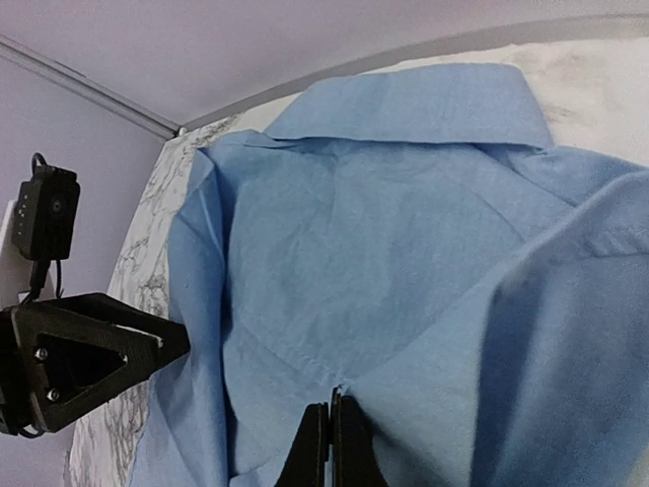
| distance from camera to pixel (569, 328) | 7.3 cm |
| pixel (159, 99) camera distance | 47.6 cm |
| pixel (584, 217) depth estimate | 7.2 cm |
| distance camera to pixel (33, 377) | 12.3 cm |
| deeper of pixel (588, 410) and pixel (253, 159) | pixel (253, 159) |
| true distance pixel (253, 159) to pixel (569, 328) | 17.4 cm |
